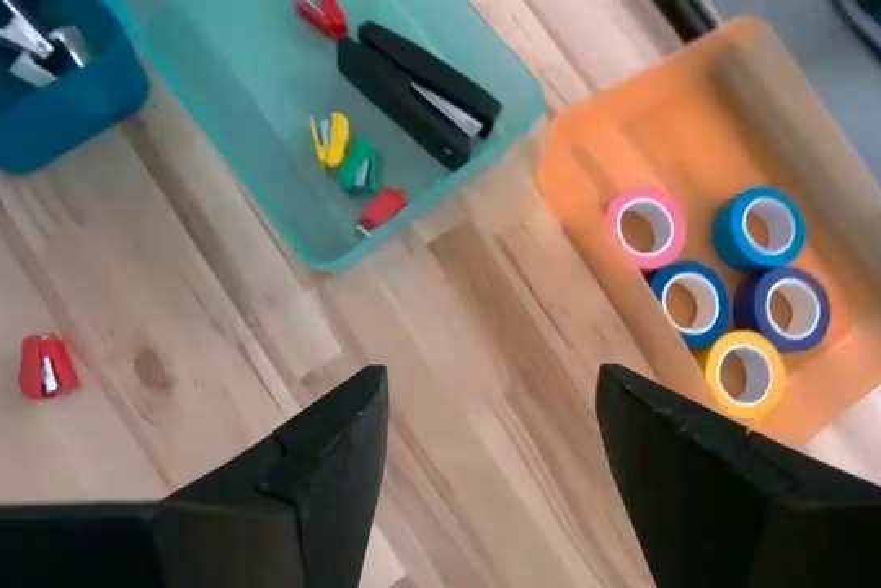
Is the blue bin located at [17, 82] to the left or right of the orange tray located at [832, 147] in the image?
left

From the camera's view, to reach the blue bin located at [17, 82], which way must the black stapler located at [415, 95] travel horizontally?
left

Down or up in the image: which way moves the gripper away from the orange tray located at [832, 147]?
down

